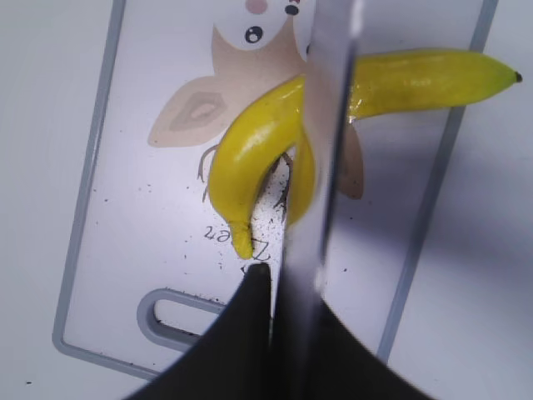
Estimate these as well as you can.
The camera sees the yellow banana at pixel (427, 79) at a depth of 207 millimetres.
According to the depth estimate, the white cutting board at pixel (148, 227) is 273 millimetres from the camera.
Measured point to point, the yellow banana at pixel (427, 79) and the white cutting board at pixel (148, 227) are 191 millimetres apart.
